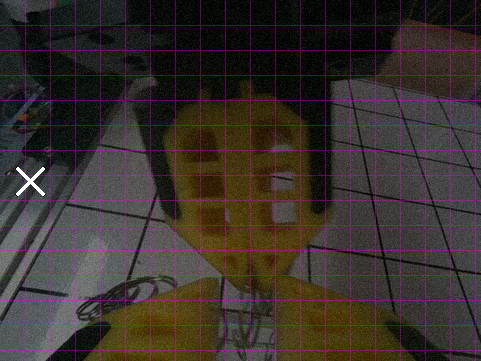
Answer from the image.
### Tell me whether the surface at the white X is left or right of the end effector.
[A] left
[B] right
A

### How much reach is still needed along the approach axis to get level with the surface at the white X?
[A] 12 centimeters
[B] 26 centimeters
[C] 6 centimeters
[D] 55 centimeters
B

